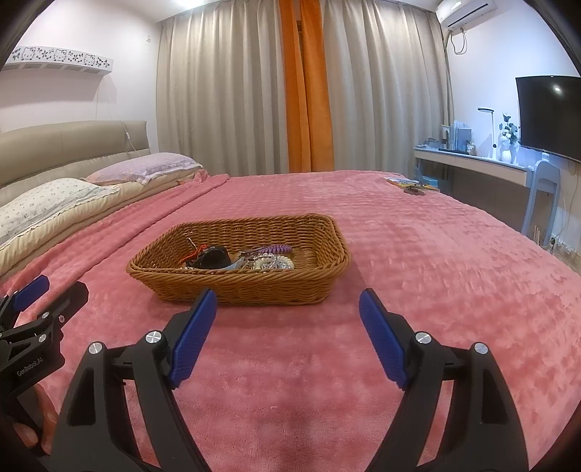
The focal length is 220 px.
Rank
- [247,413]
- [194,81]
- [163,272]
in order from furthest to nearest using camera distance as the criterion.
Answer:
1. [194,81]
2. [163,272]
3. [247,413]

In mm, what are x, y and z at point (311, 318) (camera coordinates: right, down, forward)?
(25, 92, 238)

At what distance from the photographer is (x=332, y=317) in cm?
23.6

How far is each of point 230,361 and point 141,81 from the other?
2517 millimetres

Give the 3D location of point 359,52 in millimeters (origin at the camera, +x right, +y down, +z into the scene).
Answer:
(683, -1797, 1553)

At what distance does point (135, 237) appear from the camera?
516 mm

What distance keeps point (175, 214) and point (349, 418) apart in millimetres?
746

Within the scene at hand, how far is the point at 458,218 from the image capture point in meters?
0.503

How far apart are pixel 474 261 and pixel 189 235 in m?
0.527

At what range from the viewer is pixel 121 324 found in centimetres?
21.6

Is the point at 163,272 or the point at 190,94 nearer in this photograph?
the point at 163,272

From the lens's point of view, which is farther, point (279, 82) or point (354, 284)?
point (279, 82)

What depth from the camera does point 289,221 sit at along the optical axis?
383 millimetres

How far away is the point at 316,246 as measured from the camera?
36.9 cm

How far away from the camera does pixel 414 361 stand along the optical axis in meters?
0.061

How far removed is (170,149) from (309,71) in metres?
1.619

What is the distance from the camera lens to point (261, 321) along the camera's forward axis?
0.237m
